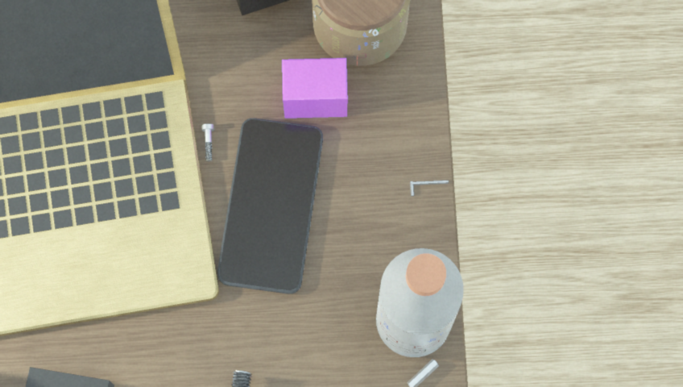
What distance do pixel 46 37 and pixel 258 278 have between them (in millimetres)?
276

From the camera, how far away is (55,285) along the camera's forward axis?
4.253 feet

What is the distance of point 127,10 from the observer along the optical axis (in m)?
1.26

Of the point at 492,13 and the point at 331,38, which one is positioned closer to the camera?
the point at 331,38

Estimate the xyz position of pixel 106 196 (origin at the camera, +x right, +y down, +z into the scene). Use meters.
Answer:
(-0.208, 0.002, 1.317)

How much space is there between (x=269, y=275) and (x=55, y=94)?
0.25m

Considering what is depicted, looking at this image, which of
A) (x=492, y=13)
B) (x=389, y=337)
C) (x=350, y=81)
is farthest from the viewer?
(x=492, y=13)

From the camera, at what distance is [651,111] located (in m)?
2.32

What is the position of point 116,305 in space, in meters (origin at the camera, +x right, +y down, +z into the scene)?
(-0.195, 0.097, 1.292)

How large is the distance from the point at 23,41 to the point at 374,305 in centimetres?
37.8

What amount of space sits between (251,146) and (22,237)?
0.22m

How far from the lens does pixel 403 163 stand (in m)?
1.34

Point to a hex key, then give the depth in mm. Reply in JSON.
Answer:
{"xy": [424, 183], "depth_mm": 1331}

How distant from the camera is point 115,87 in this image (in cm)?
134.1

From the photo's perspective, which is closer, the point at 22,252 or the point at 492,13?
the point at 22,252

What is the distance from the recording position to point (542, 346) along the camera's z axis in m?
2.22

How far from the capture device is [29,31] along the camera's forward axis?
1257 millimetres

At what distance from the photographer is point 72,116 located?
4.384 feet
